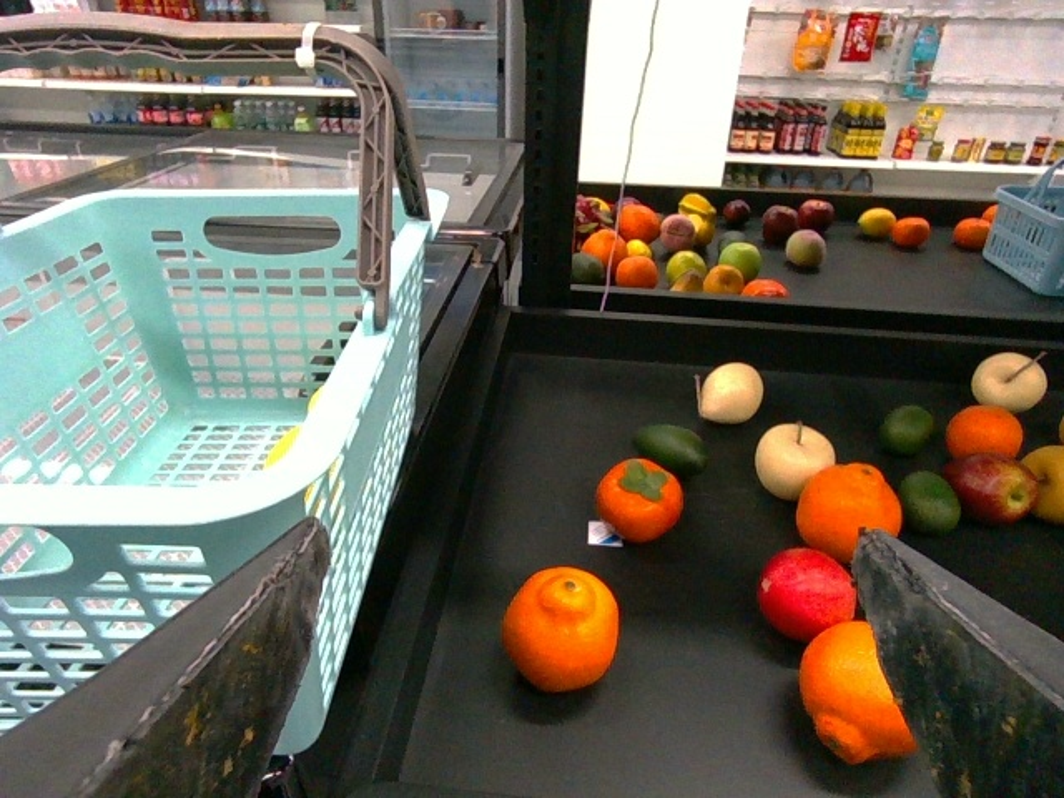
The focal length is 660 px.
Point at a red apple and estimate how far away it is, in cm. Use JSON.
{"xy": [995, 489], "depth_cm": 69.2}
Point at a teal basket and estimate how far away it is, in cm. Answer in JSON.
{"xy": [163, 353], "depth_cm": 54.1}
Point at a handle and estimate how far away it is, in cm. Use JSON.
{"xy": [39, 40], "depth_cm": 28.9}
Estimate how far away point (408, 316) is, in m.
0.432
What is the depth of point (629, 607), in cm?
59.8
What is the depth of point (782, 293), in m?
1.137
